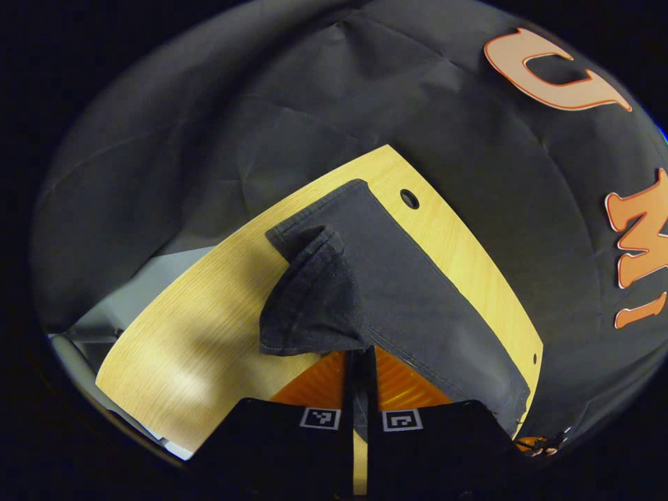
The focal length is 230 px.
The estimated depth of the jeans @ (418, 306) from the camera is 34.4 centimeters.
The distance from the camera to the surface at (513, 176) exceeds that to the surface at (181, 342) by 23.3 centimeters.
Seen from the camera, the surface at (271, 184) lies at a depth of 72.0 centimeters.
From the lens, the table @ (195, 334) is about 18.0 centimeters away.
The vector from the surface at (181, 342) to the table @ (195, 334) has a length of 2.0 centimeters.
